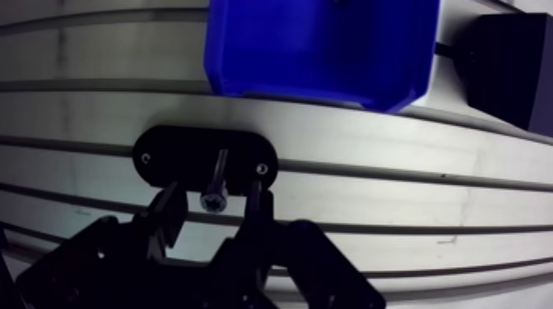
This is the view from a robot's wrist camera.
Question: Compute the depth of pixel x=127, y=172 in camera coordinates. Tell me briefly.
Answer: Its depth is about 8.9 inches.

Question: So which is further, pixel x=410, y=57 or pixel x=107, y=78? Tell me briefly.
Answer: Pixel x=107, y=78, I'd say.

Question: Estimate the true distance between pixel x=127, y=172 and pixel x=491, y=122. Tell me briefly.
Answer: Somewhere around 11.8 inches.

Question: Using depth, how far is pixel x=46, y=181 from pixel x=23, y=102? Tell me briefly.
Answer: 2.9 inches

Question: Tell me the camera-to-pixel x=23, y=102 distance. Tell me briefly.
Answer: Depth: 7.9 inches.

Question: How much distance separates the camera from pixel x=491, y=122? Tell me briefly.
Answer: Looks like 8.6 inches.

